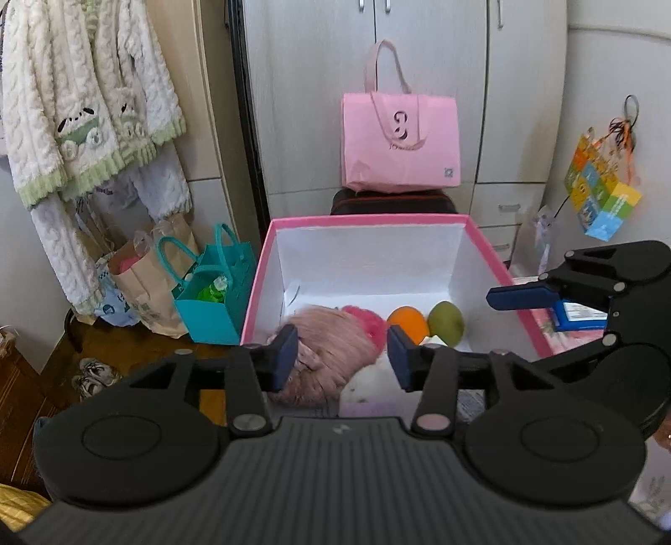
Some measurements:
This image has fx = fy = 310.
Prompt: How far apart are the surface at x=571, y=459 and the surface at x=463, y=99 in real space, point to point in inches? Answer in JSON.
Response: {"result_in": 38.6}

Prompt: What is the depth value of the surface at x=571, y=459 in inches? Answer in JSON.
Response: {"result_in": 1.5}

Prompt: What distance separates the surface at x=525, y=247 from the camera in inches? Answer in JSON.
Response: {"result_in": 42.9}

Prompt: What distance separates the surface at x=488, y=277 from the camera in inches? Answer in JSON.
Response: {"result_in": 10.2}

